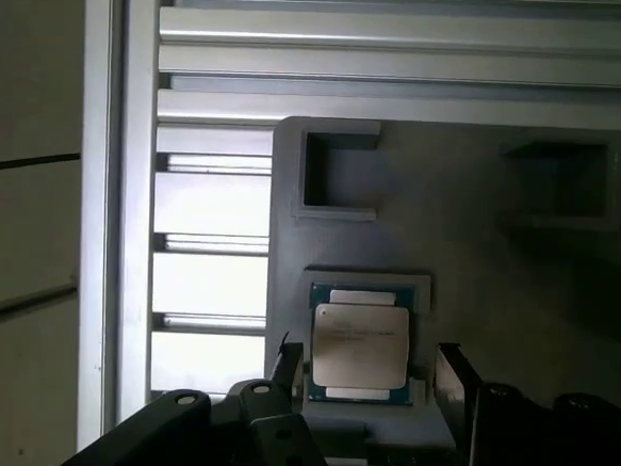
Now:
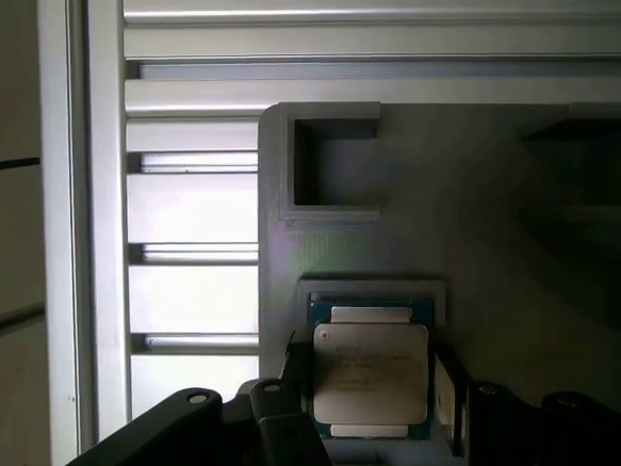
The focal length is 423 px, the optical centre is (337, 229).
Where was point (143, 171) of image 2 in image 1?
[169, 169]
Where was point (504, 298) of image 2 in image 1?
[482, 293]
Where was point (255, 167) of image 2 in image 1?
[269, 171]
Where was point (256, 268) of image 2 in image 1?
[266, 259]
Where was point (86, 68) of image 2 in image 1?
[124, 77]
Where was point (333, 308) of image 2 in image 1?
[332, 291]
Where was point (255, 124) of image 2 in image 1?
[270, 132]
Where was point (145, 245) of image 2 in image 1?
[168, 235]
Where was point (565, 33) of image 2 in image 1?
[545, 65]
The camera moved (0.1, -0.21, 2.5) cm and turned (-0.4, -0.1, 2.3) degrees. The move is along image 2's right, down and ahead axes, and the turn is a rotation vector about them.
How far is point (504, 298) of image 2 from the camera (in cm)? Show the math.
Match in image 1: (482, 293)
Lens distortion: small
Corrected for the turn = (482, 293) rotated by (0.4, 0.1, -2.3) degrees = (485, 284)
Parallax in x = 485 - 504 = -19 px
Pixels from centre = 485 - 337 = 148 px
Depth = (focal length * move right - pixels from centre * move ahead) / parallax = (423 * 0.1 - 148 * 2.5) / (-19) = (42.3 - 370) / (-19) = -327.7 / (-19) = 17.2 cm
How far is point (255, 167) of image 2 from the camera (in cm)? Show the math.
Match in image 1: (269, 171)
Lens distortion: small
Corrected for the turn = (269, 171) rotated by (0.4, 0.1, -2.3) degrees = (267, 171)
Parallax in x = 267 - 255 = 12 px
Pixels from centre = 267 - 337 = -70 px
Depth = (focal length * move right - pixels from centre * move ahead) / parallax = (423 * 0.1 - (-70) * 2.5) / 12 = (42.3 - (-175)) / 12 = 217.3 / 12 = 18.1 cm
